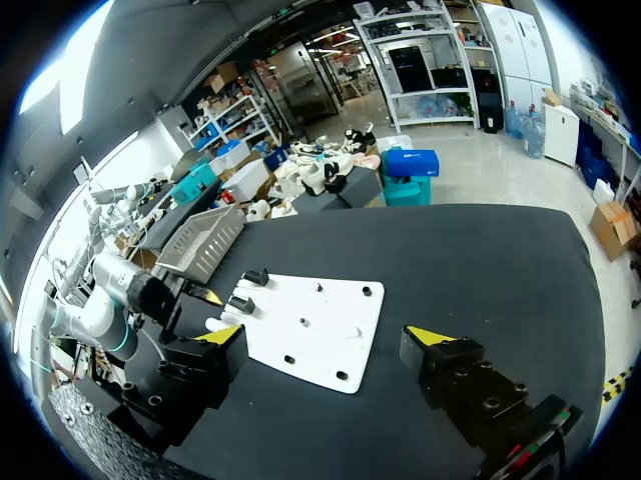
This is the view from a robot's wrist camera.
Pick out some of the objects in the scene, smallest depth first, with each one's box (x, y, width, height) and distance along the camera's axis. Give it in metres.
- white plastic board: [207, 274, 178, 120], 0.280 m
- gray plastic basket: [156, 206, 88, 78], 0.678 m
- white shoe: [299, 162, 27, 33], 0.782 m
- white shoe: [326, 153, 28, 23], 0.830 m
- blue box: [386, 149, 53, 28], 1.139 m
- blue box: [171, 163, 45, 42], 1.341 m

